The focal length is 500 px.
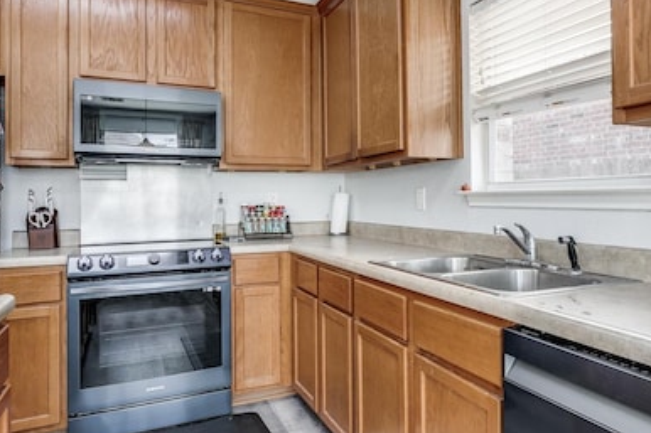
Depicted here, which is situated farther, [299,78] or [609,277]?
[299,78]

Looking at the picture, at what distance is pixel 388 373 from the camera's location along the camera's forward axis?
1.84m

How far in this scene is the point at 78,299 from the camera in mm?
2531

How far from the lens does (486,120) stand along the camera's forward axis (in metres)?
2.15

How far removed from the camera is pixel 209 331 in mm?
2781

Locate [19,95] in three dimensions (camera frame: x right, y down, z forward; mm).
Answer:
(-1590, -645, 2740)

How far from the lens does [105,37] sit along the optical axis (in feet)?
9.43

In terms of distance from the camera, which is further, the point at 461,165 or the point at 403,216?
the point at 403,216

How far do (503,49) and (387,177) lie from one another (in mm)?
1151

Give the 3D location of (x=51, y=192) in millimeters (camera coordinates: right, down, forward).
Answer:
(-1566, -147, 3037)

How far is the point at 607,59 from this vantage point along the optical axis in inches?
60.7

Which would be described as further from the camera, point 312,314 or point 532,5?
point 312,314

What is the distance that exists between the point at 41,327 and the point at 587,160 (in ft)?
8.26

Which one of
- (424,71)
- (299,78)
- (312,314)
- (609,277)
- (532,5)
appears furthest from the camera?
(299,78)

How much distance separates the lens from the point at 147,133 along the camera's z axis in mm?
2873

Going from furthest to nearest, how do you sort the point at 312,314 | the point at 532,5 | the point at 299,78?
the point at 299,78 → the point at 312,314 → the point at 532,5

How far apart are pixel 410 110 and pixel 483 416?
4.35 feet

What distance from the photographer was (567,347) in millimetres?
1054

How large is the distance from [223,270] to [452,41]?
167 centimetres

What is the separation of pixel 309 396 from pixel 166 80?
1973 mm

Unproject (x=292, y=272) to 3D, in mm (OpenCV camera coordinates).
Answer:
(-176, 311, 2905)

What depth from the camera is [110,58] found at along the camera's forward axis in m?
2.89

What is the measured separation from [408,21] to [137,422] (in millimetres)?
2341
